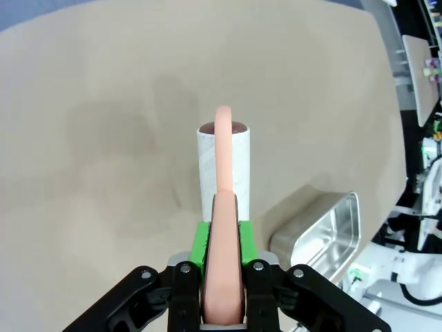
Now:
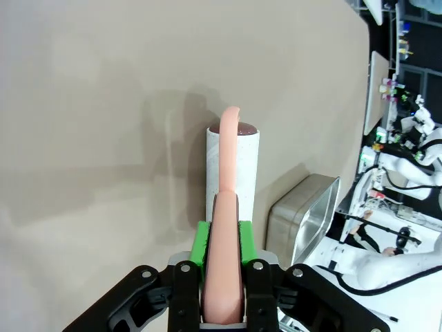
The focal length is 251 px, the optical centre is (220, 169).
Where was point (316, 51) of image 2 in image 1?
[290, 69]
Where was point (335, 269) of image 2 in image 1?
[397, 280]
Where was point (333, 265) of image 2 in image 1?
[395, 277]
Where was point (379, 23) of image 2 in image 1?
[393, 4]
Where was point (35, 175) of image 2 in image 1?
[38, 235]
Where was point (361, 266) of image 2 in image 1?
[424, 273]
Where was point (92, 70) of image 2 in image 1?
[56, 167]
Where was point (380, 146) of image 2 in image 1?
[440, 134]
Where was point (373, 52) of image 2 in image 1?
[404, 37]
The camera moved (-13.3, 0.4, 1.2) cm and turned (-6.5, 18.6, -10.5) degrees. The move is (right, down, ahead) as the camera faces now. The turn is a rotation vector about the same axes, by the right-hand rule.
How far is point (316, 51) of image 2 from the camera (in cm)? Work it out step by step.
Match in image 1: (290, 69)
Lens distortion: too large to triangulate
Depth ≈ 35.5 cm
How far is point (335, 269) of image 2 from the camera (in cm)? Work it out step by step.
Match in image 1: (397, 280)
Lens distortion: too large to triangulate
Depth ≈ 79.6 cm
